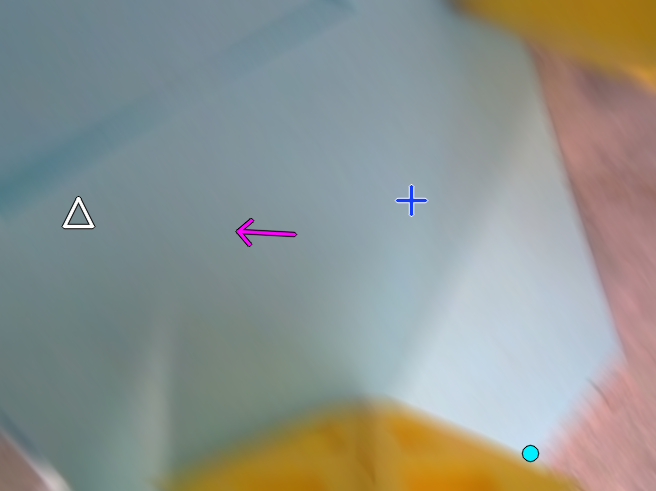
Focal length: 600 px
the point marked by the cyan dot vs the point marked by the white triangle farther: point marked by the cyan dot
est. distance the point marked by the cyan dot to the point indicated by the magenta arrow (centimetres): 8.7
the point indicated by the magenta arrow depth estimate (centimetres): 7.6
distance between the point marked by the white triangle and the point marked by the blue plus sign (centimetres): 4.9
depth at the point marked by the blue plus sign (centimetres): 9.3
